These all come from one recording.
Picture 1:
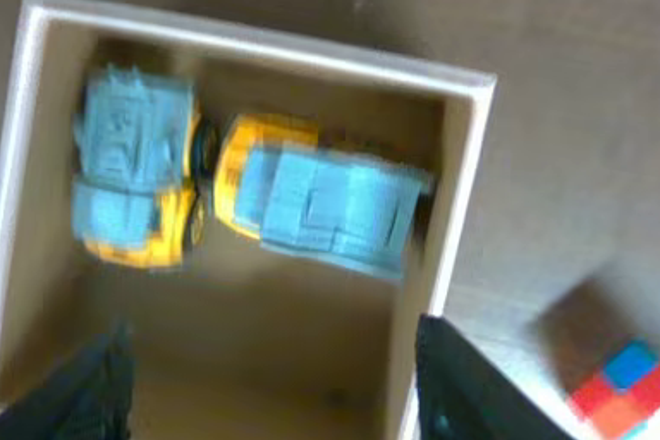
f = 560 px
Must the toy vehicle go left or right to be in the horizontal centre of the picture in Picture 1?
Right
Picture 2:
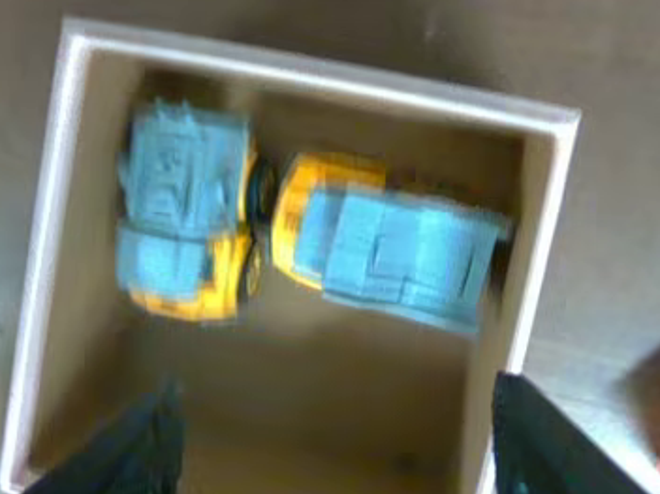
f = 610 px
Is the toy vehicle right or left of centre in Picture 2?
Left
